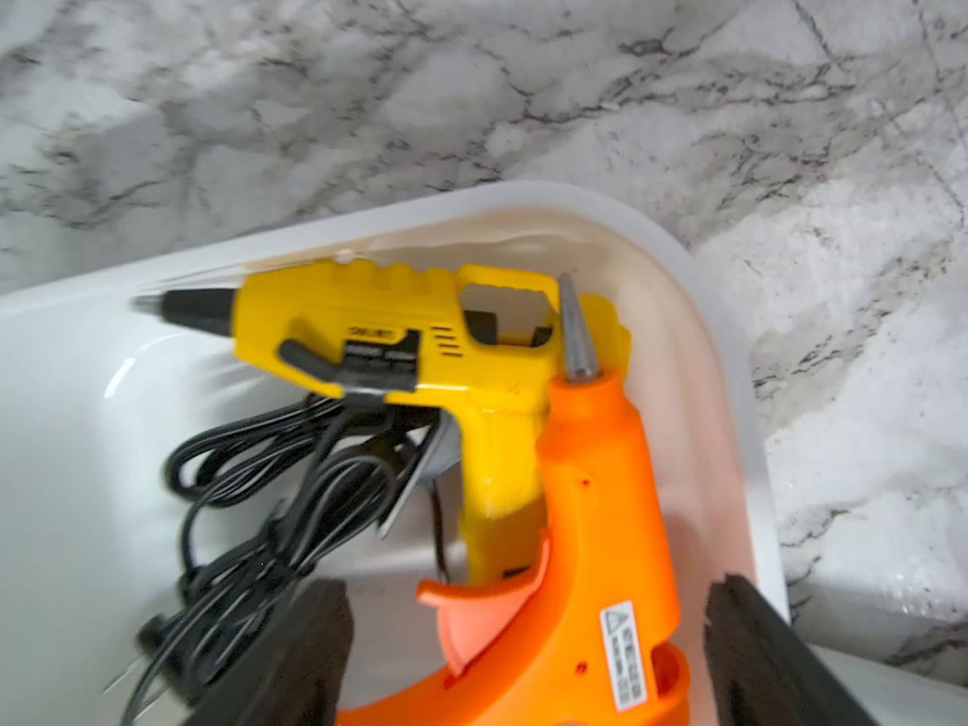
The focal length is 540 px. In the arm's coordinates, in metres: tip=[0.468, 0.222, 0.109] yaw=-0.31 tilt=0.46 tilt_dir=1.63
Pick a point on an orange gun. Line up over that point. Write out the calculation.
Orange gun: at (560, 652)
Where the gripper would land: (560, 520)
Gap right in the picture: about 0.001 m
Gap up in the picture: about -0.031 m
Picture right, in the arm's axes = (cos(yaw), sin(yaw)) = (cos(-0.31), sin(-0.31)) = (0.952, -0.305)
Picture up, in the arm's axes = (-sin(yaw), cos(yaw)) = (0.305, 0.952)
Move = gap right * picture right + gap up * picture up = 0.001 * (0.952, -0.305) + (-0.031) * (0.305, 0.952) = (-0.009, -0.030) m
New position = tip + move = (0.468, 0.222) + (-0.009, -0.030) = (0.459, 0.192) m
Distance to move = sqrt((-0.009)^2 + (-0.030)^2) = 0.031 m
Lined up already (within 0.02 m)? 0.031 >= 0.02, so no
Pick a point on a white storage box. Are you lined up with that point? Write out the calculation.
White storage box: at (51, 390)
Where the gripper would land: (560, 520)
Gap right in the picture: about -0.196 m
Gap up in the picture: about 0.016 m
Picture right, in the arm's axes = (cos(yaw), sin(yaw)) = (cos(-0.31), sin(-0.31)) = (0.952, -0.305)
Picture up, in the arm's axes = (-sin(yaw), cos(yaw)) = (0.305, 0.952)
Move = gap right * picture right + gap up * picture up = -0.196 * (0.952, -0.305) + 0.016 * (0.305, 0.952) = (-0.182, 0.075) m
New position = tip + move = (0.468, 0.222) + (-0.182, 0.075) = (0.286, 0.297) m
Distance to move = sqrt((-0.182)^2 + 0.075^2) = 0.197 m
Lined up (within 0.02 m)? 0.197 >= 0.02, so no
